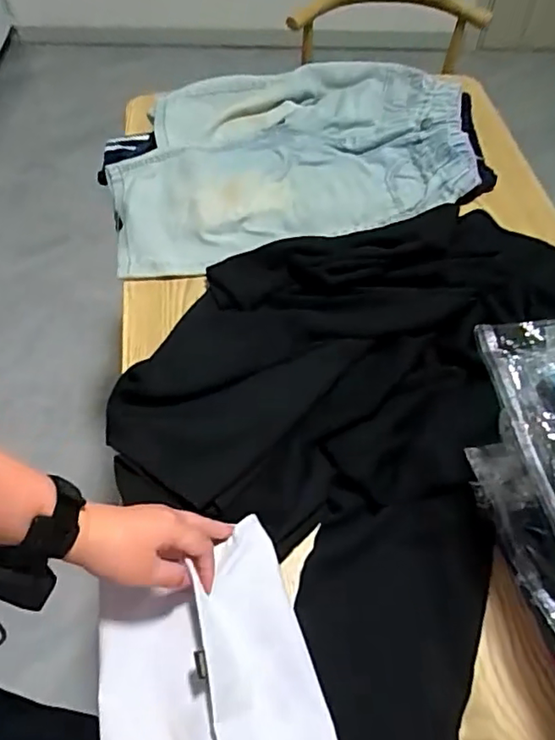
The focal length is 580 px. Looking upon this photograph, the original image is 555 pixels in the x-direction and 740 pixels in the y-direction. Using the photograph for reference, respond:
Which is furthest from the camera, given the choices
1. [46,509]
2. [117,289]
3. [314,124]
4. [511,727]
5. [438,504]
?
[117,289]

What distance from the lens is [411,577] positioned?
519 millimetres

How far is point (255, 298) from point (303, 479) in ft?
0.781

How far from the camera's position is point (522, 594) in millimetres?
505

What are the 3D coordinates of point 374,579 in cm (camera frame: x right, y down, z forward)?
(8.7, 18.7, 52.0)

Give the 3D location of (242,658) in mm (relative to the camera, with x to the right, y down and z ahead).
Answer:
(-29, 235, 475)

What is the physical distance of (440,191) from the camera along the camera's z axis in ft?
2.692

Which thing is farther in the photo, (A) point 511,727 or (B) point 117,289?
(B) point 117,289

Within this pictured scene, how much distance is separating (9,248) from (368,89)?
138.3 cm

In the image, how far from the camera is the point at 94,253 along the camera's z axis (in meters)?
1.851

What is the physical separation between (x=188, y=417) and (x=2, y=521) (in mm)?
247

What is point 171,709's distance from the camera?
18.29 inches

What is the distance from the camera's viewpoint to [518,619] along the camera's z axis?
1.627 feet

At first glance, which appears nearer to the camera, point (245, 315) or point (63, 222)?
point (245, 315)

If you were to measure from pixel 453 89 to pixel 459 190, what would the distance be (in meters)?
0.206

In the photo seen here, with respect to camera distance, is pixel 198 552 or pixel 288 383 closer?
pixel 198 552

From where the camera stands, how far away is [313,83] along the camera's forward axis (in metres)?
0.945

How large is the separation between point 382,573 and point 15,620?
36.09 inches

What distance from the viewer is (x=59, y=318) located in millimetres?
1682

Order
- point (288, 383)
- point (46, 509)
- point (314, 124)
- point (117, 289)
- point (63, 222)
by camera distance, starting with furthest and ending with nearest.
point (63, 222) > point (117, 289) > point (314, 124) > point (288, 383) > point (46, 509)

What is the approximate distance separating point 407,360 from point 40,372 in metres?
1.249

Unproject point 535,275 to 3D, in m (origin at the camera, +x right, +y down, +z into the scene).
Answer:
(0.302, -0.111, 0.684)

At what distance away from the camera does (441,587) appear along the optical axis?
514 mm
